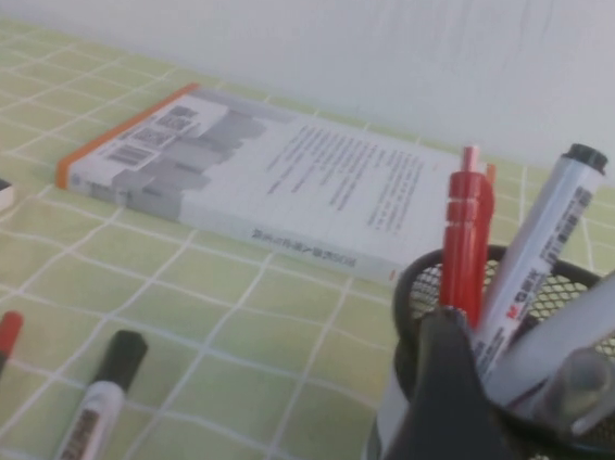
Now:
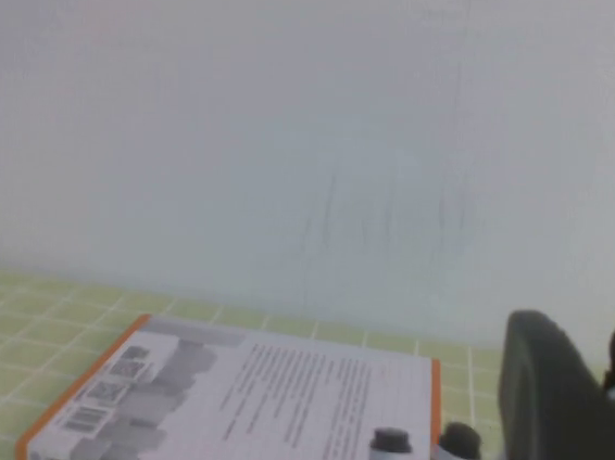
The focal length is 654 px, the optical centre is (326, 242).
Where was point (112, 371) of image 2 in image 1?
[159, 122]
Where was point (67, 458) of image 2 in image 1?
[109, 184]
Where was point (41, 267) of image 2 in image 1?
[89, 32]
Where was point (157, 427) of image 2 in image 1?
[201, 173]
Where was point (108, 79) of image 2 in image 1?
out of view
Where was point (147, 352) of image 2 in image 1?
[194, 113]
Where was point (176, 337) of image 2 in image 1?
[225, 107]
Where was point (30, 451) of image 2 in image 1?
[72, 173]
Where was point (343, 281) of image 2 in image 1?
[404, 80]
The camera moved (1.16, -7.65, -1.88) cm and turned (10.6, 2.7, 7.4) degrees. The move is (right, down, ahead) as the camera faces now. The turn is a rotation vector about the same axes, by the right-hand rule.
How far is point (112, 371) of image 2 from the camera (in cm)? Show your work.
In image 1: (159, 122)
Lens distortion: small
Without the rotation = (159, 122) rotated by (-10.6, -2.7, -7.4) degrees = (122, 268)
Shift in y = 268 - 371 = -103 px
Pixels from centre = 268 - 242 = 26 px
Depth = (focal length * move down - pixels from centre * move ahead) / shift = (654 * (-7.65) - 26 * (-1.88)) / (-103) = (-5003.1 - (-48.88)) / (-103) = -4954.22 / (-103) = 48.1 cm
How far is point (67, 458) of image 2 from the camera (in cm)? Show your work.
In image 1: (109, 184)
Lens distortion: small
Without the rotation = (109, 184) rotated by (-10.6, -2.7, -7.4) degrees = (75, 336)
Shift in y = 336 - 458 = -122 px
Pixels from centre = 336 - 242 = 94 px
Depth = (focal length * move down - pixels from centre * move ahead) / shift = (654 * (-7.65) - 94 * (-1.88)) / (-122) = (-5003.1 - (-176.72)) / (-122) = -4826.38 / (-122) = 39.6 cm
